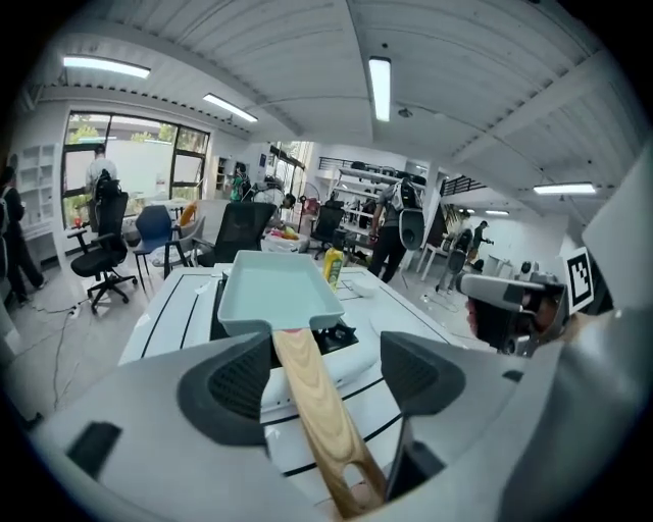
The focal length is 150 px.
Compute the depth of the surface at (x=419, y=299) in camera coordinates. In centimetres, please.

225.4

Tell me how far into the scene the surface at (x=371, y=327) sits, measured from the camera. In centimetres, please.

36.9

Judging by depth only, is the surface at (x=413, y=200) nearer to the viewer than the surface at (x=451, y=181)? Return a boolean.

true

